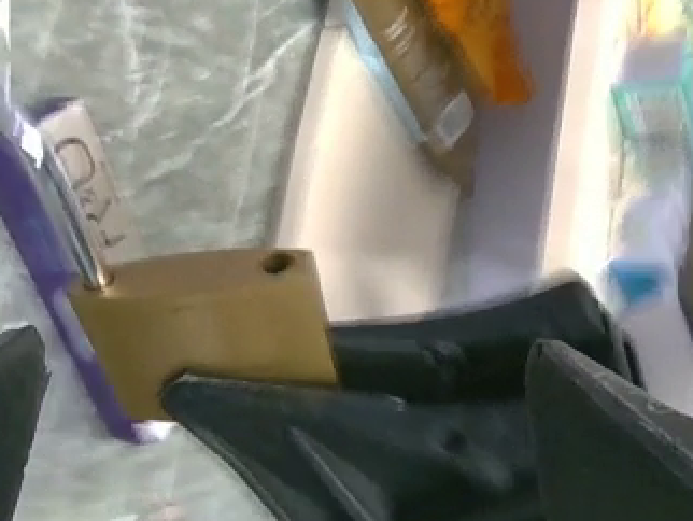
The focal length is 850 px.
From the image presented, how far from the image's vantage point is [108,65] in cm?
49.0

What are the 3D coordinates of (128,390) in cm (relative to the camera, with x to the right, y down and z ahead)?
(-6.1, 3.6, 23.4)

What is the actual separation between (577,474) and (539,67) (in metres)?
0.801

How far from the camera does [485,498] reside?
225mm

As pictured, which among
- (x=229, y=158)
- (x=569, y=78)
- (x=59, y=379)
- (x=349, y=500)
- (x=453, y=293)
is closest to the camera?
(x=349, y=500)

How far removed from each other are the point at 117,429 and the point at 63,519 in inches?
2.21

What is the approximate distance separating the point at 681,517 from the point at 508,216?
761 mm

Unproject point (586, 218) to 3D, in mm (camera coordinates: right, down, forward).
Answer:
(144, -25, 513)

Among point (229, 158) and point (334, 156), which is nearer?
point (229, 158)

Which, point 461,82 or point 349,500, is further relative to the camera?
point 461,82

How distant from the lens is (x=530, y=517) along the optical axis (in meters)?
0.225

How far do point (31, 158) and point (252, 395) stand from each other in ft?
0.747

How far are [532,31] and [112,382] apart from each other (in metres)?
0.746

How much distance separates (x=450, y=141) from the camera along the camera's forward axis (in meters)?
0.785

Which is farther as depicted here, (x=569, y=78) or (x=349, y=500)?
(x=569, y=78)

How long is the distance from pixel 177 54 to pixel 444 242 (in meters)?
0.359

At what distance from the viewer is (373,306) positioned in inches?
27.41

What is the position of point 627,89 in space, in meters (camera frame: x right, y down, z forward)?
(0.189, -0.115, 0.571)

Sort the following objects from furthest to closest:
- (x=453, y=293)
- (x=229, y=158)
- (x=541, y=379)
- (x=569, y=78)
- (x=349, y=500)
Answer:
(x=453, y=293) → (x=229, y=158) → (x=569, y=78) → (x=349, y=500) → (x=541, y=379)

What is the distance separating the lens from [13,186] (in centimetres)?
40.7

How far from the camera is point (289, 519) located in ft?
0.794

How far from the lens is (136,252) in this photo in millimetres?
454

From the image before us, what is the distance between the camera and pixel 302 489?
0.796 feet
